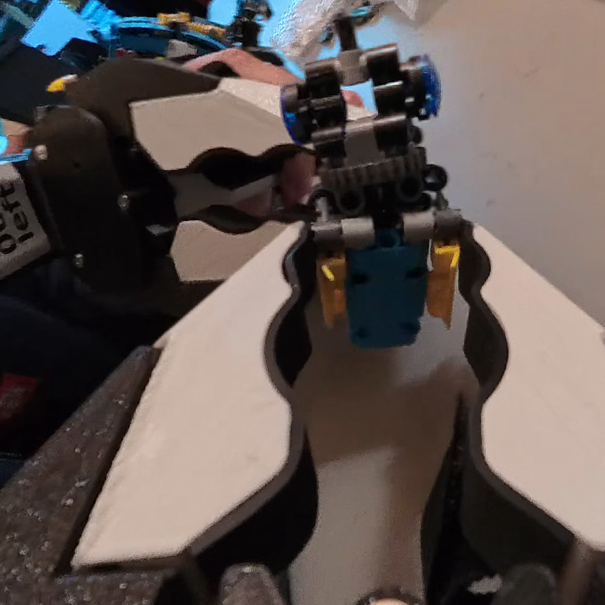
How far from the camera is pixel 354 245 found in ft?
0.460

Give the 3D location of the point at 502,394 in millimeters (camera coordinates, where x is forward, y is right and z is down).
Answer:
(79, 31, 14)

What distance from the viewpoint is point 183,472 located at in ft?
0.249

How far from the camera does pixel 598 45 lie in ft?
0.774

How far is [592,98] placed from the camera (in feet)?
0.728

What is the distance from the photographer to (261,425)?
81 millimetres

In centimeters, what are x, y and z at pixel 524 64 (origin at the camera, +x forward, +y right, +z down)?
(27.6, 12.2, -13.0)

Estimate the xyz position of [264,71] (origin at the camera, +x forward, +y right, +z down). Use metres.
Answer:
(0.215, -0.012, -0.090)

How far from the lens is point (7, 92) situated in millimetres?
1253

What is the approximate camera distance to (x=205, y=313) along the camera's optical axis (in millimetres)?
105

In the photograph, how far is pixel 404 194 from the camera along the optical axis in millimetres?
137

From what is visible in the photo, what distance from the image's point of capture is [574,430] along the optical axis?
72 mm
